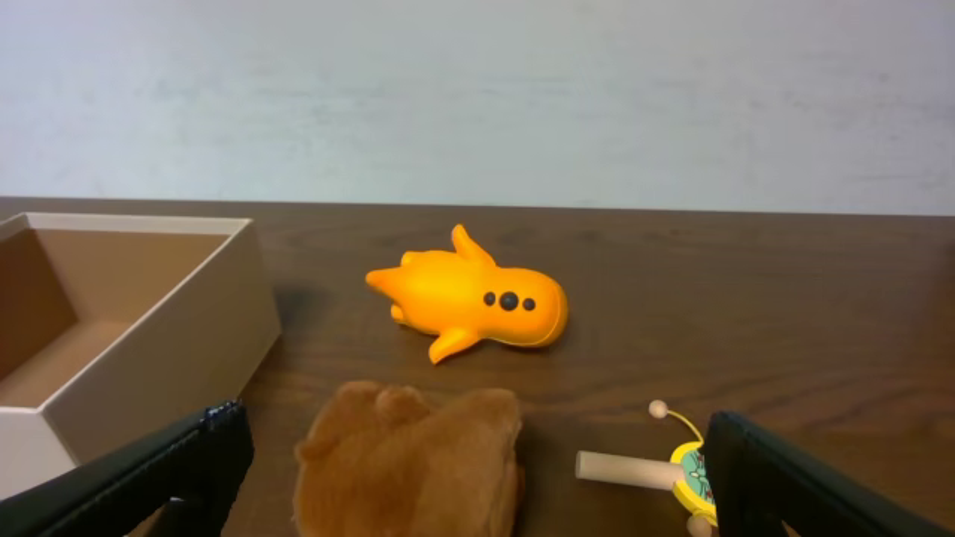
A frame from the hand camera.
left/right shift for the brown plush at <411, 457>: 2.7 centimetres left
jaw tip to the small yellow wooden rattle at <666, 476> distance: 21.7 centimetres
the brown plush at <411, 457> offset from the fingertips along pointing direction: 8.3 centimetres
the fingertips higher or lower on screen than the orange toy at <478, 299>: lower
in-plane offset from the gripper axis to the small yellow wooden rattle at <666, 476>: 10.6 centimetres right, then 14.5 centimetres down
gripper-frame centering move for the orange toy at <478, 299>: 0.2 centimetres right, then 9.2 centimetres down
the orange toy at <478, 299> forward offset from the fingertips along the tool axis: 23.1 centimetres
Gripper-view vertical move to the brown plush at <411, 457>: down
